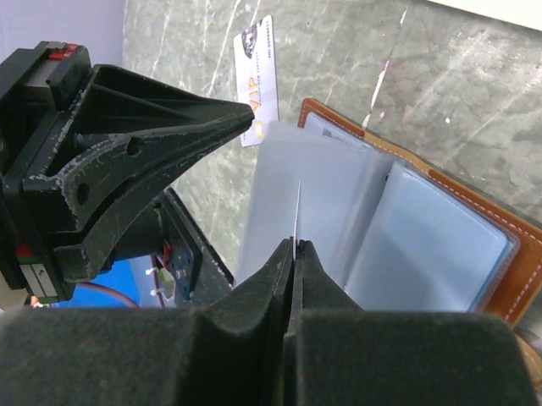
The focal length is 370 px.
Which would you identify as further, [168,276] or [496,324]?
[168,276]

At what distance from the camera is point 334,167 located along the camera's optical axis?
0.598ft

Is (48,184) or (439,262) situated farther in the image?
(439,262)

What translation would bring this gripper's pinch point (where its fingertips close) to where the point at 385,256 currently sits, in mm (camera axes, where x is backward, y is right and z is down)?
(-19, 43, 7)

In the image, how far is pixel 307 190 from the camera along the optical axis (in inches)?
7.39

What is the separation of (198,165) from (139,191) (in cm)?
21.4

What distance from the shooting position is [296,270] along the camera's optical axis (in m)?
0.11

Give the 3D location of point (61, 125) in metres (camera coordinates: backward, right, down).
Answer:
(-0.146, -0.078, -0.029)

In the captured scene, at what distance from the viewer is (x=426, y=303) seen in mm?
153

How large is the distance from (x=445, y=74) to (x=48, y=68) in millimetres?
168

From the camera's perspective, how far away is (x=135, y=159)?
0.16 metres

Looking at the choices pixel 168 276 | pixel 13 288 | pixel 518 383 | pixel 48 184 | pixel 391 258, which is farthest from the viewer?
pixel 168 276

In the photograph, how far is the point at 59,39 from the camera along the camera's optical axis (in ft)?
1.85

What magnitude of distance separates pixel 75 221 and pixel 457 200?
0.467 ft

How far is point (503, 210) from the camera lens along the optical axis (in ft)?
0.43

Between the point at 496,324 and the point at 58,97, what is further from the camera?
the point at 58,97

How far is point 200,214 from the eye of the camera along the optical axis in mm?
393

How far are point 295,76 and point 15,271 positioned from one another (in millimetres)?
176

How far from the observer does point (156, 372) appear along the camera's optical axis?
3.1 centimetres

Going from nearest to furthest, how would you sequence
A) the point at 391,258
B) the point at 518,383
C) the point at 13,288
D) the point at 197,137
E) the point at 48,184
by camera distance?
the point at 518,383
the point at 48,184
the point at 13,288
the point at 391,258
the point at 197,137

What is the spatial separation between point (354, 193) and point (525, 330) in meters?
0.09

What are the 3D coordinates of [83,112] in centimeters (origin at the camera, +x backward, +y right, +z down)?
(-16.3, -7.8, -3.8)

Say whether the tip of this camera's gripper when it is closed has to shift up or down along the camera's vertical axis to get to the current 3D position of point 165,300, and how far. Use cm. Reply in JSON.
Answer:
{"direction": "down", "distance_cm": 11.4}

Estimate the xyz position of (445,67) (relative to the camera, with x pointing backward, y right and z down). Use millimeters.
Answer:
(-148, 74, -58)

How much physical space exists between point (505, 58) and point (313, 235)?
11.5 cm

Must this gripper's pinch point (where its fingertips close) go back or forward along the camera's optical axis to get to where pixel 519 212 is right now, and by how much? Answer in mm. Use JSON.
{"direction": "back", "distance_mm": 20}

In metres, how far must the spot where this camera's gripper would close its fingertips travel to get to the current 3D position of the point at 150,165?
0.08
